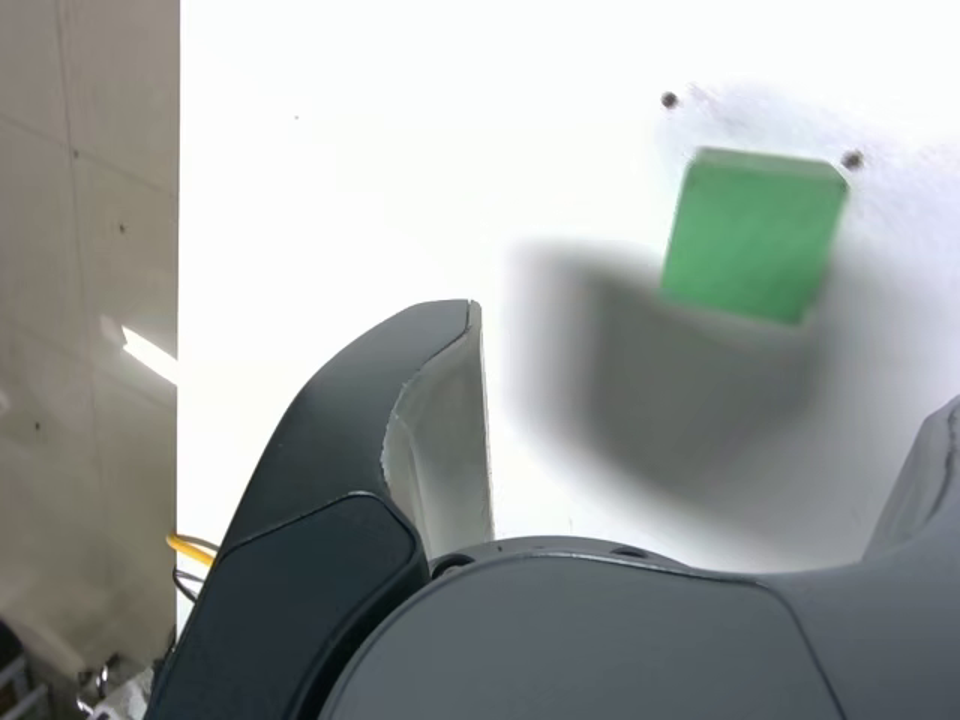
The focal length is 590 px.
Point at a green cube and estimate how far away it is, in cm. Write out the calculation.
Position in the image: (755, 224)
Endpoints: (675, 215), (827, 248)
Size in the image = sqrt((827 - 675)^2 + (248 - 215)^2) = 156 px
Physical size ≈ 4.0 cm
Depth = focal length * physical size / size in the image = 590 * 4.0 / 156 = 15.1 cm
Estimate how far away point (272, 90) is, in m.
0.242
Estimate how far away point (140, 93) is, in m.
1.224
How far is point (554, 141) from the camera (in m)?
0.208
